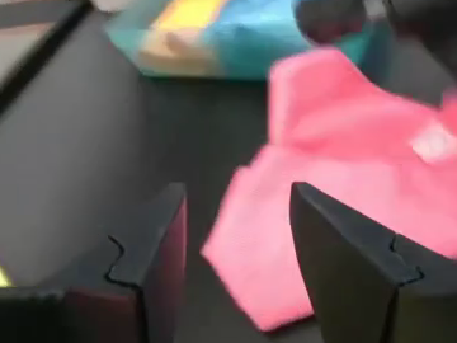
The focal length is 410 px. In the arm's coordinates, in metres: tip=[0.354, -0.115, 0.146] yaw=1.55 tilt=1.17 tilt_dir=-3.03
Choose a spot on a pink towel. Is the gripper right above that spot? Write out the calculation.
Pink towel: pixel (390, 186)
Where the gripper would land: below the picture
Offset right in the picture ≈ 0.065 m
Offset up in the picture ≈ 0.089 m
Picture right, in the arm's axes = (cos(yaw), sin(yaw)) = (cos(1.55), sin(1.55)) = (0.021, 1.000)
Picture up, in the arm's axes = (-sin(yaw), cos(yaw)) = (-1.000, 0.021)
Move = offset right * picture right + offset up * picture up = 0.065 * (0.021, 1.000) + 0.089 * (-1.000, 0.021) = (-0.088, 0.067) m
New position = tip + move = (0.354, -0.115) + (-0.088, 0.067) = (0.266, -0.048) m
Length of the move = sqrt((-0.088)^2 + 0.067^2) = 0.111 m
Lined up (within 0.02 m)? 0.111 >= 0.02, so no
